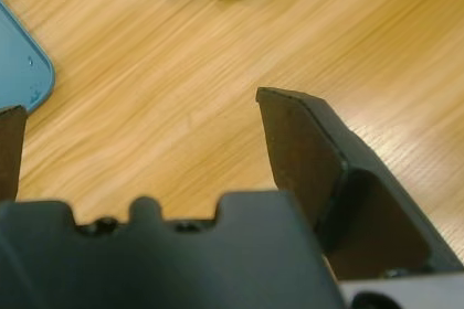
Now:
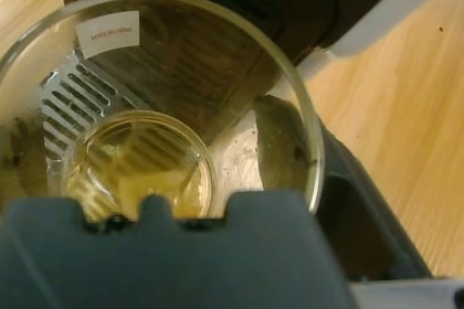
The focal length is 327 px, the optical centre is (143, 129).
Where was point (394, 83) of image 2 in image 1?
out of view
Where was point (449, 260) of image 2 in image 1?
[445, 33]
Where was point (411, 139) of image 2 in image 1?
out of view
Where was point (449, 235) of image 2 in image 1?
[451, 20]
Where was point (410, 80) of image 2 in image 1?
out of view
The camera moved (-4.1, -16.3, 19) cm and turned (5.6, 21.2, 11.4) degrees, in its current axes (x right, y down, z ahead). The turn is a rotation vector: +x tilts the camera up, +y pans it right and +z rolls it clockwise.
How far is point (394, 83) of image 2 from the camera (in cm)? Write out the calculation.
Same point in image 1: out of view, so can't triangulate
Depth ~ 20.8 cm
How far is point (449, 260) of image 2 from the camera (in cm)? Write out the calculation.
Same point in image 1: (445, 33)
Lens distortion: too large to triangulate
Depth ~ 17.4 cm
